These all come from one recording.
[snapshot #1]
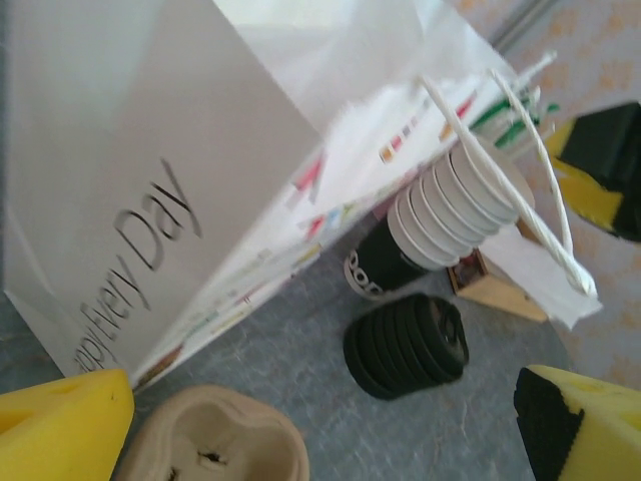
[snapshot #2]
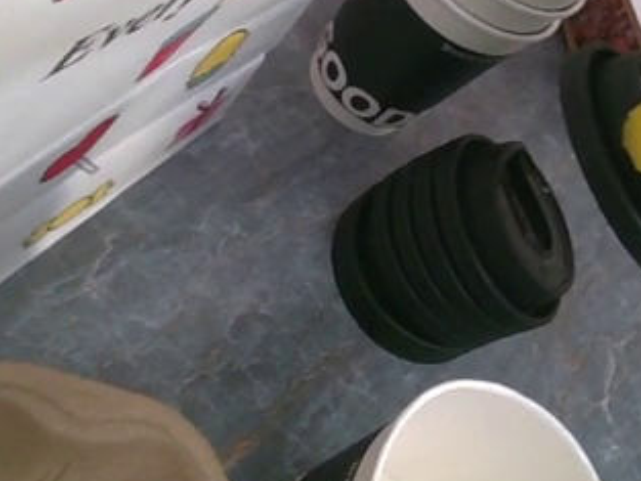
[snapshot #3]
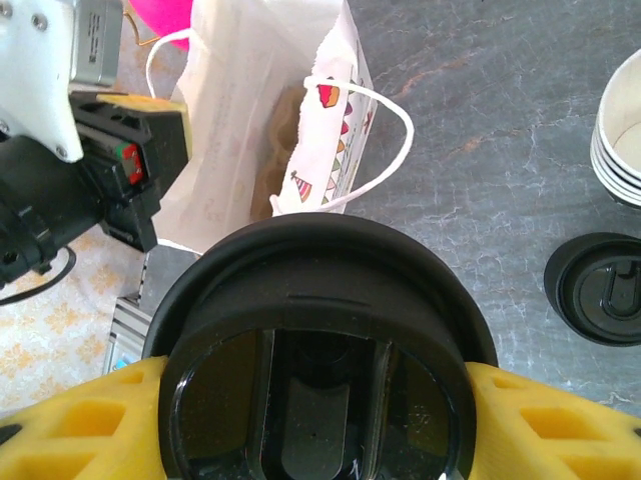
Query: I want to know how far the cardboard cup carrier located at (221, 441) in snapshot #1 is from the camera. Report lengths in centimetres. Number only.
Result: 25
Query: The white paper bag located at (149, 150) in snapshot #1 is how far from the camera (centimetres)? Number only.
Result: 11
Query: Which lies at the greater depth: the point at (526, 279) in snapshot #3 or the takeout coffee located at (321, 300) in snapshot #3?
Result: point at (526, 279) in snapshot #3
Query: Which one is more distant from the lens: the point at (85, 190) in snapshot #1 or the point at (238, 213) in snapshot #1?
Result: point at (85, 190) in snapshot #1
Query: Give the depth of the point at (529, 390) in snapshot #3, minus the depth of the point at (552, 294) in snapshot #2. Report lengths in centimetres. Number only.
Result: -26
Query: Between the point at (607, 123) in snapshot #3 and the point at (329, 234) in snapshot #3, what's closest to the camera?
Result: point at (329, 234) in snapshot #3
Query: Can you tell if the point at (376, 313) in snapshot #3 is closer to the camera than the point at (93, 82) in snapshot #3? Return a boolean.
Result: True
